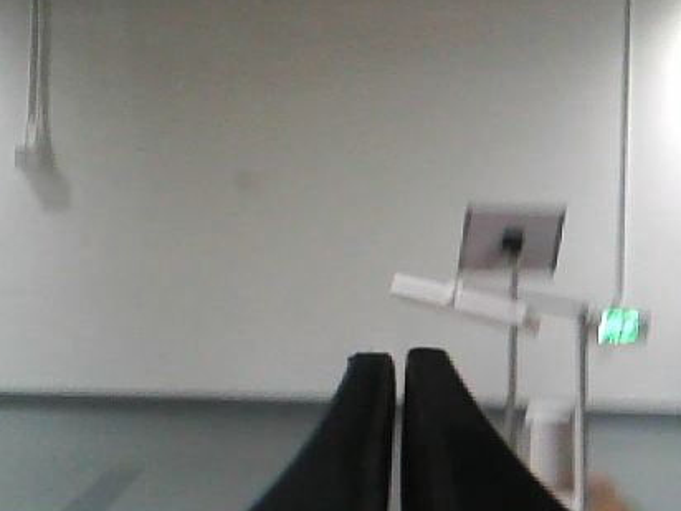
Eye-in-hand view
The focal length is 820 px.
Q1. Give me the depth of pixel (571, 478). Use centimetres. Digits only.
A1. 192

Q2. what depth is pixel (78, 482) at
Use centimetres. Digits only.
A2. 371

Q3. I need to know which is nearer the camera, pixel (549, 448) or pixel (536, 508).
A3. pixel (536, 508)

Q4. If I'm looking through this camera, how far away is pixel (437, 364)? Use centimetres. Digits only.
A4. 11

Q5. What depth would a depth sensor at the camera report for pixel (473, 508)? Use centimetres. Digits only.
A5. 8

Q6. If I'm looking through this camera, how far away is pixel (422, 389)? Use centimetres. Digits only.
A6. 10

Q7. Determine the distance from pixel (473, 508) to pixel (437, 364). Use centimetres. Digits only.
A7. 3

